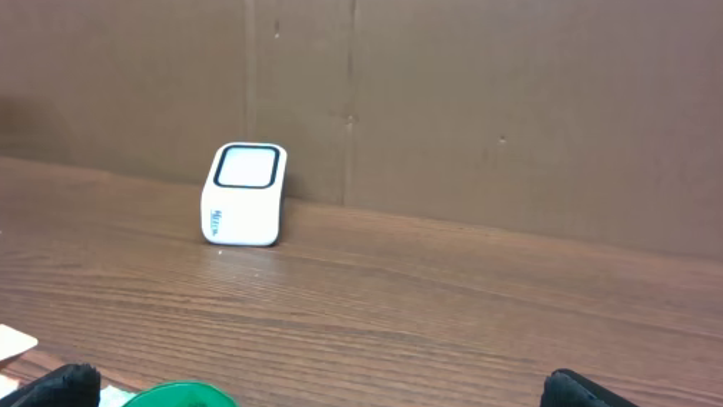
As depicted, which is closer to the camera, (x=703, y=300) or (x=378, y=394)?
(x=378, y=394)

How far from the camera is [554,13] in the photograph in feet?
1.710

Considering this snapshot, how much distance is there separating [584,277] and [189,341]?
41.6 centimetres

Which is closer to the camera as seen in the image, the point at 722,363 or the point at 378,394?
the point at 378,394

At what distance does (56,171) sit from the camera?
0.715 m

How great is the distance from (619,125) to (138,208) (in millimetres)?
601

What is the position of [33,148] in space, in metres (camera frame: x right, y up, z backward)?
(-0.573, 0.097, -0.764)

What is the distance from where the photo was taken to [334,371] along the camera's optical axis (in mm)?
355

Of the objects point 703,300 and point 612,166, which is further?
point 612,166

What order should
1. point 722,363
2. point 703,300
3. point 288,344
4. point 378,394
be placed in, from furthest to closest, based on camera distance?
1. point 703,300
2. point 722,363
3. point 288,344
4. point 378,394

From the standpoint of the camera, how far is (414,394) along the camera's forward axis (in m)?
0.341

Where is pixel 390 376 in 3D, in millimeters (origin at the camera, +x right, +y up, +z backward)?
(22, -133, -357)

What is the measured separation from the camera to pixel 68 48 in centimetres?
67.5

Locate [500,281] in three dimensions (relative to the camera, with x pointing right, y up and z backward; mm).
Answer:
(146, -83, -503)

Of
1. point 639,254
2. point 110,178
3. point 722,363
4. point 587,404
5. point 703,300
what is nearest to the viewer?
point 587,404

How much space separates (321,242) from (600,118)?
34.6 centimetres

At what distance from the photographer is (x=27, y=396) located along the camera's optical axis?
70 mm

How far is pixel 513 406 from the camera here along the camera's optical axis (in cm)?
34.0

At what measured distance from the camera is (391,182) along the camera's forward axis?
2.075ft

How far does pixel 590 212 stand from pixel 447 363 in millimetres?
320

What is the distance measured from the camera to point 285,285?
1.509 feet

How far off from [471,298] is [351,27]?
346 mm

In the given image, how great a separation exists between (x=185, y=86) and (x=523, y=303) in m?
0.522
